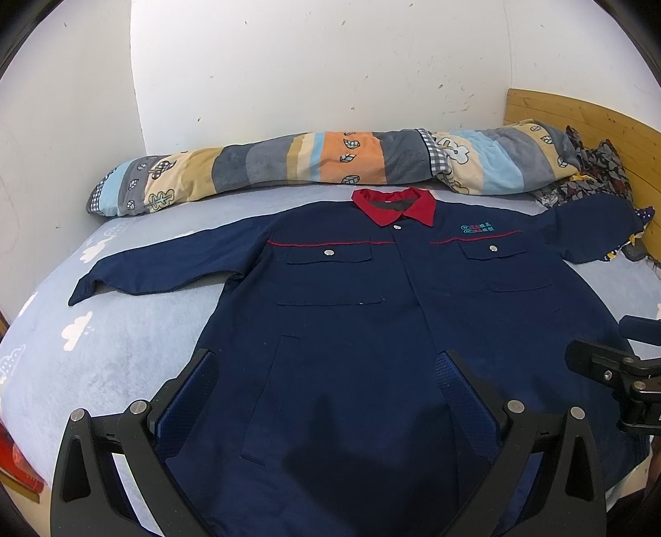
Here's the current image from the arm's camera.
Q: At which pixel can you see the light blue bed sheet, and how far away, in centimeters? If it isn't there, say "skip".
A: (134, 327), 28 centimetres
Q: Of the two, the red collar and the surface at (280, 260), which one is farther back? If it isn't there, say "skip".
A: The red collar
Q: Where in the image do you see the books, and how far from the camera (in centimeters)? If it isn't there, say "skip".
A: skip
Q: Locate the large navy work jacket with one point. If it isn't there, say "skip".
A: (342, 314)
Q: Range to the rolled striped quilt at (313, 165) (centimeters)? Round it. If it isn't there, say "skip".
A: 62 centimetres
